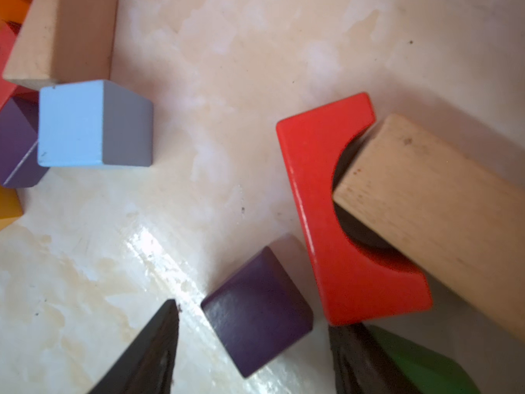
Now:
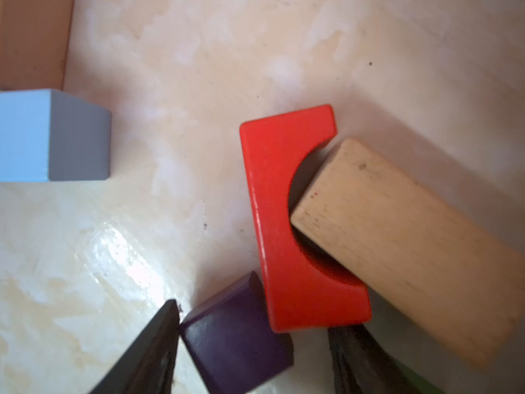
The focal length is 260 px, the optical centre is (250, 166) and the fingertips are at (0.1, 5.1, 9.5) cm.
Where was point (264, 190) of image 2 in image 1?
[306, 182]
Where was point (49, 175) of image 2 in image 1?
[103, 158]
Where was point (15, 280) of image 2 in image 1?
[70, 259]
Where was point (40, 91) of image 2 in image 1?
[94, 82]
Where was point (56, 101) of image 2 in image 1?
[108, 91]
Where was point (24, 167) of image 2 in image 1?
[81, 151]
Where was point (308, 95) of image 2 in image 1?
[345, 77]
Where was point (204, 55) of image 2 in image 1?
[240, 44]
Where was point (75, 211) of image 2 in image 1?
[121, 196]
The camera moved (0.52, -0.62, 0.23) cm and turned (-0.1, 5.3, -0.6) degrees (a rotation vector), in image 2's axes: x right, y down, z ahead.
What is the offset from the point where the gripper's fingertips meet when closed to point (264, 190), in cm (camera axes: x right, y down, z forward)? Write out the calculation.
In image 1: (306, 182)
Lens distortion: small
Without the rotation = (306, 182) rotated by (0.1, -5.3, 0.6) degrees = (281, 182)
Shift in x = 281 - 264 = 17 px
Pixels from centre = 281 - 250 = 31 px
Depth = (focal length * move right - pixels from centre * move ahead) / shift = (260 * 0.52 - 31 * 0.23) / 17 = (135.2 - 7.13) / 17 = 128.07 / 17 = 7.5 cm
Right of the camera = (x - centre x) * depth / focal length = (264 - 250) * 7.5 / 260 = 0.4 cm
Down from the camera = (y - centre y) * depth / focal length = (190 - 166) * 7.5 / 260 = 0.7 cm
From the fingertips = (right, down, depth) - fingertips = (0.4, 0.7, 7.5) - (0.1, 5.1, 9.5) = (0.3, -4.4, -2.0) cm
Between the fingers? no
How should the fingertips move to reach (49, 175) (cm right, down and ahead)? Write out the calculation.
In image 1: (103, 158)
Lens distortion: small
Without the rotation = (103, 158) rotated by (0.1, -5.3, 0.6) degrees = (70, 155)
Shift in x = 70 - 49 = 21 px
Pixels from centre = 70 - 250 = -180 px
Depth = (focal length * move right - pixels from centre * move ahead) / shift = (260 * 0.52 - (-180) * 0.23) / 21 = (135.2 - (-41.4)) / 21 = 176.6 / 21 = 8.4 cm
Right of the camera = (x - centre x) * depth / focal length = (49 - 250) * 8.4 / 260 = -6.5 cm
Down from the camera = (y - centre y) * depth / focal length = (175 - 166) * 8.4 / 260 = 0.3 cm
From the fingertips = (right, down, depth) - fingertips = (-6.5, 0.3, 8.4) - (0.1, 5.1, 9.5) = (-6.6, -4.8, -1.1) cm
Between the fingers? no
